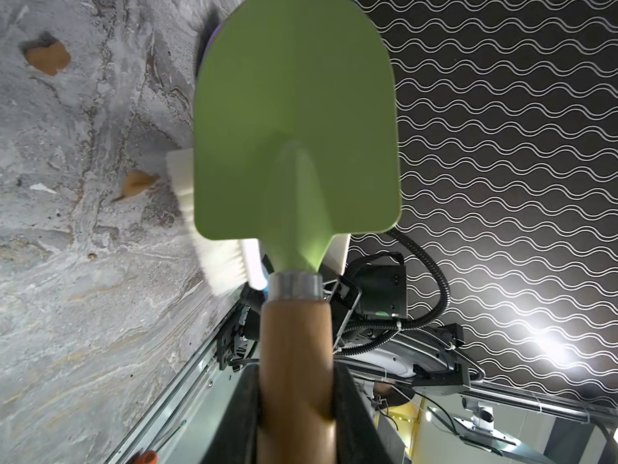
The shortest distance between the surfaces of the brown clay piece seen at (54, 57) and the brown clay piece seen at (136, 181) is 8.6 centimetres.
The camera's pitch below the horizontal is 9 degrees.
